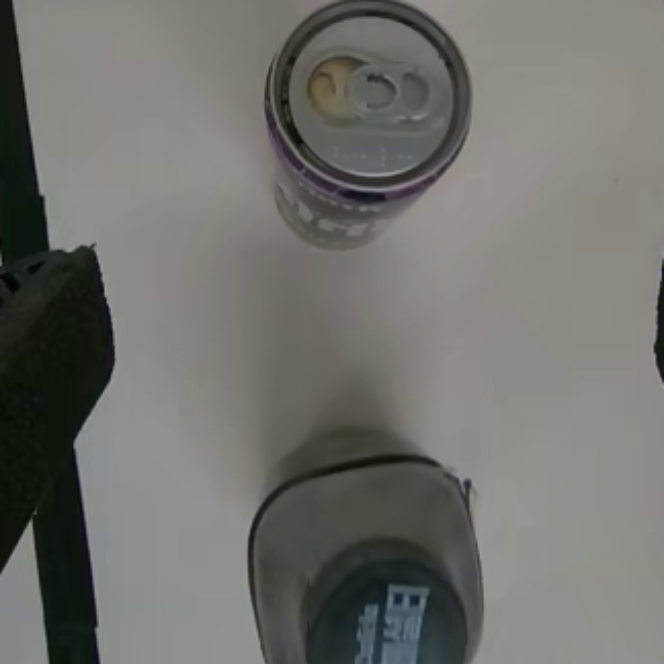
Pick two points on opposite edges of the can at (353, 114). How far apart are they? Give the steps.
Actual size ≈ 5.3 cm
Opposite edges: (285, 46), (427, 188)
Apparent size = √((427 - 285)² + (188 - 46)²) = 201 px
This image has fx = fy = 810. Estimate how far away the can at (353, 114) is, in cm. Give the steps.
Distance = focal length × actual size / apparent size = 810 × 5.3 / 201 = 21.4 cm
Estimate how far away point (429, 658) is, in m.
0.187
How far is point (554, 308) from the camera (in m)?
0.373
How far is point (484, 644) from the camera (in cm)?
34.9
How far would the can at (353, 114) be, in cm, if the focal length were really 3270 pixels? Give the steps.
Distance = focal length × actual size / apparent size = 3270 × 5.3 / 201 = 86.2 cm
